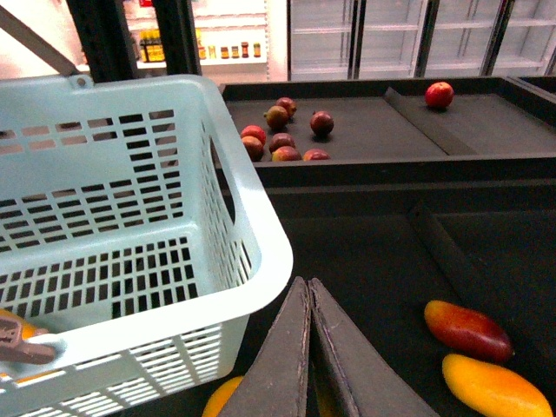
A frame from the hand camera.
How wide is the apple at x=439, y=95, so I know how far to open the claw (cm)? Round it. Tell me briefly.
About 10cm across.
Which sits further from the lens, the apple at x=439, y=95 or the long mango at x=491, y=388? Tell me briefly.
My answer is the apple.
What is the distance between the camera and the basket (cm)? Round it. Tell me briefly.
The camera is 43cm from the basket.
